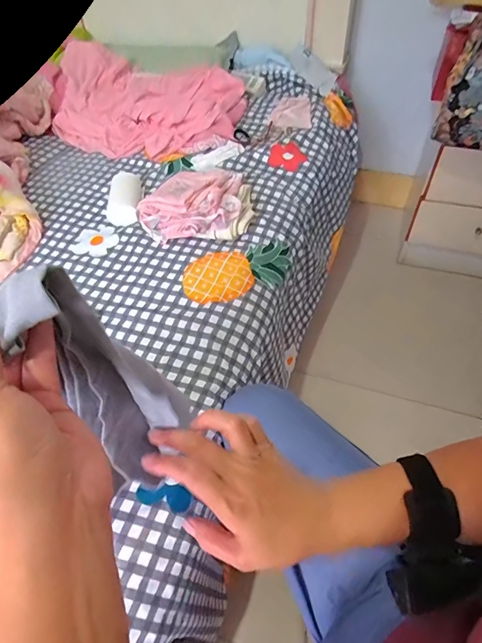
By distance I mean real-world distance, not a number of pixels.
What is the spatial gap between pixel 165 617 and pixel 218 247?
0.566 metres

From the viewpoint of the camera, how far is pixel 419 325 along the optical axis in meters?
1.451

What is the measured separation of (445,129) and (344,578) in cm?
92.5

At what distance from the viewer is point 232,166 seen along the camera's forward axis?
2.965ft

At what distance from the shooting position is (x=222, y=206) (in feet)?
2.467

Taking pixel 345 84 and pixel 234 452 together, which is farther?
pixel 345 84

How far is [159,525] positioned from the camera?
1.549 ft

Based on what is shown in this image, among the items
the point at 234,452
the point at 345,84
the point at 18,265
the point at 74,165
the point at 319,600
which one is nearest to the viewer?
the point at 234,452

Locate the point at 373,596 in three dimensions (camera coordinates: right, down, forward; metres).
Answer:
(0.124, 0.258, 0.369)

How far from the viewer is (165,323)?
0.642m

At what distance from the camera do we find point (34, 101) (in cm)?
104.3

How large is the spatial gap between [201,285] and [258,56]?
0.818 m

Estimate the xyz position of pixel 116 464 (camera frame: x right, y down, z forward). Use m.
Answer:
(-0.102, 0.118, 0.323)

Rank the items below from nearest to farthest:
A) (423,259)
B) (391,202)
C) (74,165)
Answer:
1. (74,165)
2. (423,259)
3. (391,202)

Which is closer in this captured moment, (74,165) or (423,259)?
(74,165)

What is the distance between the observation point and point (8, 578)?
13.0 cm

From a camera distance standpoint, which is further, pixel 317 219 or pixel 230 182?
pixel 317 219

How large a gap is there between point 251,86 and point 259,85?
2.3 centimetres

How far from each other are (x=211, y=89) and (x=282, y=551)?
3.436 ft

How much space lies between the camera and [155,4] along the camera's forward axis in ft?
3.942

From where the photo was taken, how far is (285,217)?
2.651 ft

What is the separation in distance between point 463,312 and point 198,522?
4.293 ft

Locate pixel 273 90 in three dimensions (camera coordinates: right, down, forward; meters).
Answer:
(0.092, -0.649, 1.103)
